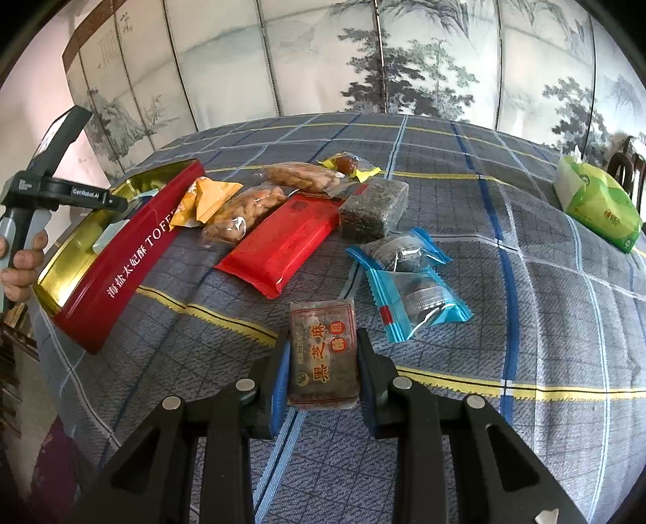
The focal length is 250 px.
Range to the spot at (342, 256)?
Roughly 18.4 cm from the viewpoint.
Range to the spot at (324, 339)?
Roughly 11.3 cm from the viewpoint.
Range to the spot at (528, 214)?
Roughly 18.3 cm from the viewpoint.
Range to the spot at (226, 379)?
Roughly 12.8 cm from the viewpoint.
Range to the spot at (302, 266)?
Roughly 18.2 cm from the viewpoint.
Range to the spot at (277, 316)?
Roughly 15.3 cm from the viewpoint.
